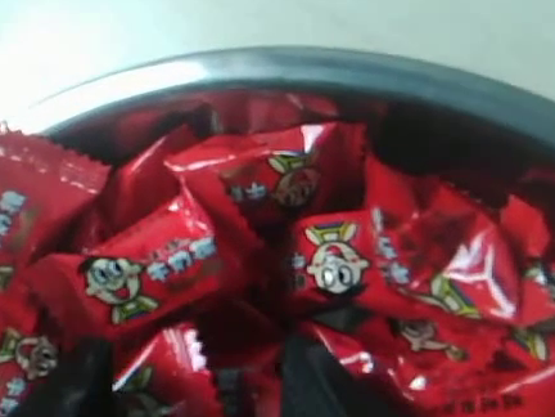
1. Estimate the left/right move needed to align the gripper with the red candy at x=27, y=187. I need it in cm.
3.6 cm left
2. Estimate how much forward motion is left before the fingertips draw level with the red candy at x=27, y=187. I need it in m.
About 0.029 m
